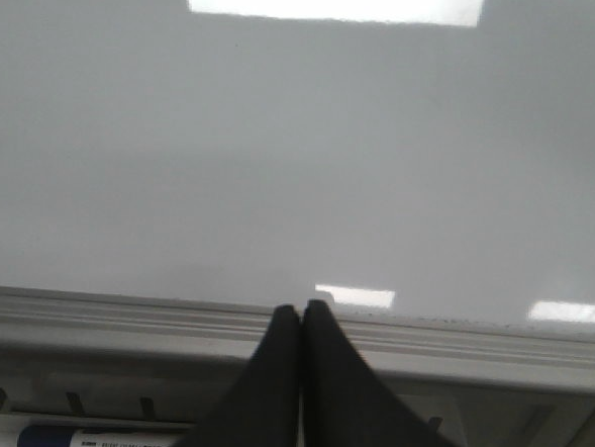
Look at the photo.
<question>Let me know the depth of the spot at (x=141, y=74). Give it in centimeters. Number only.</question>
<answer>19.2</answer>
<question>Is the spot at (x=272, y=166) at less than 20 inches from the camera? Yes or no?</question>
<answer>yes</answer>
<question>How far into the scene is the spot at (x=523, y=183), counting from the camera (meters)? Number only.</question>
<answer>0.201</answer>
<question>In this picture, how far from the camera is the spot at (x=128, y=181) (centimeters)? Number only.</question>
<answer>19.2</answer>
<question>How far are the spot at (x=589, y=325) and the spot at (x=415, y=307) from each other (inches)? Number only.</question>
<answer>2.7</answer>
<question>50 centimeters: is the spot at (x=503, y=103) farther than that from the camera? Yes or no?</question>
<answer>no</answer>
